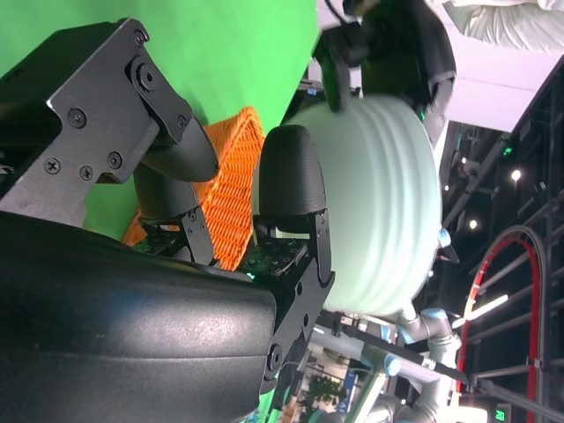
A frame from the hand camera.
<question>Distance from camera to the bowl located at (389,203): does it exceed 100 mm? Yes or no?</question>
<answer>yes</answer>
<question>Which is the more faraway one, the basket located at (229,189) or the spot at (409,81)?</question>
<answer>For the basket located at (229,189) versus the spot at (409,81), the deeper object is the basket located at (229,189).</answer>
<question>what is distance of the spot at (400,146) to the camera</question>
<answer>The spot at (400,146) sits 228 mm from the camera.</answer>
<question>So how far away from us is the spot at (228,109) in this picture?</question>
<answer>From the viewpoint of this photo, the spot at (228,109) is 570 mm away.</answer>
<question>Let me know the depth of the spot at (521,109).</question>
<answer>The camera is separated from the spot at (521,109) by 2550 mm.</answer>
<question>From the camera, how far is the spot at (411,347)?</question>
<answer>The distance from the camera to the spot at (411,347) is 1642 mm.</answer>
<question>I'm trying to figure out if the spot at (246,18) or the spot at (270,20) is closer to the camera. Which?</question>
<answer>For the spot at (246,18) versus the spot at (270,20), closer to the camera is the spot at (246,18).</answer>
